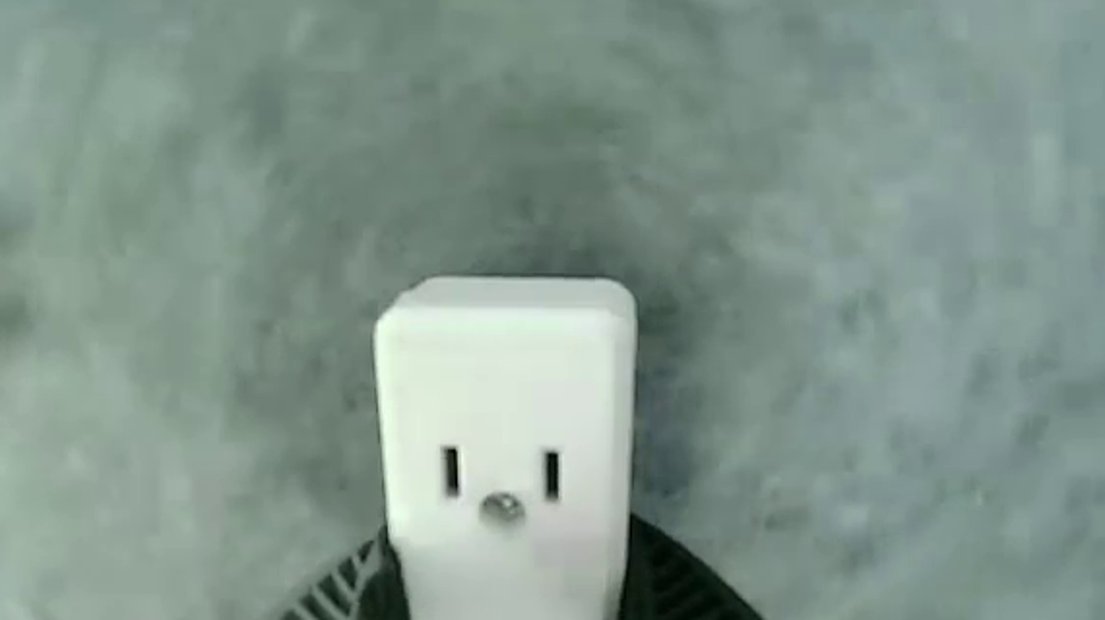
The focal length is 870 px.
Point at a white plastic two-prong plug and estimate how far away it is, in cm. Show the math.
Position in the image: (505, 372)
Endpoints: (386, 494), (629, 494)
Apparent span = 629 − 386 = 243 px
Physical span ≈ 3.0 cm
Depth = focal length × physical span ÷ apparent span = 870 × 3.0 ÷ 243 = 10.7 cm
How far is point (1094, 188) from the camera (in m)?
0.120
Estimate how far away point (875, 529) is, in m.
0.132
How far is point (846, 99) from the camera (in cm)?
11.7
